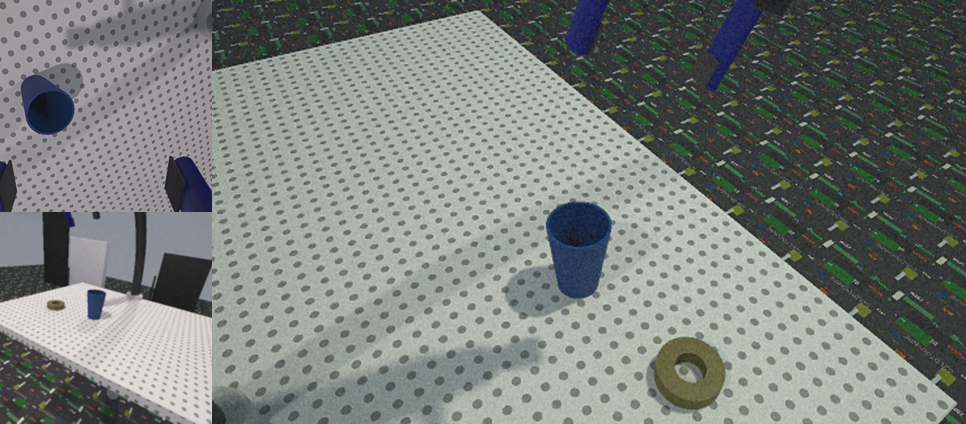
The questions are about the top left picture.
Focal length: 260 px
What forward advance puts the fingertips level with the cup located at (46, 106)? Approximately 0.273 m.
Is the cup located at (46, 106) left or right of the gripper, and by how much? Best guess: 0.064 m left.
